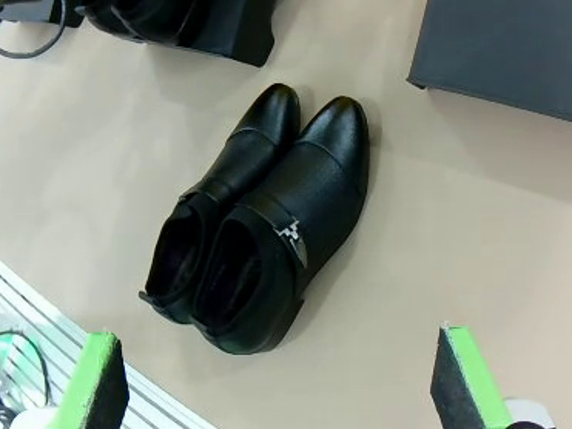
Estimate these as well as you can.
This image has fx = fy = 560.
The table @ (x=506, y=246) is at a depth of 47.3 cm.
The surface at (x=54, y=344) has a depth from the camera of 89.3 cm.
From the viewpoint of this photo, the surface at (x=210, y=13) is 60.9 cm away.
The Euclidean distance from the table @ (x=506, y=246) to the surface at (x=424, y=175) measures 10.6 cm.
The surface at (x=117, y=94) lies at roughly 76.1 cm from the camera.
Of the surface at (x=23, y=206) and the surface at (x=424, y=175), the one in front from the camera's view is the surface at (x=424, y=175).
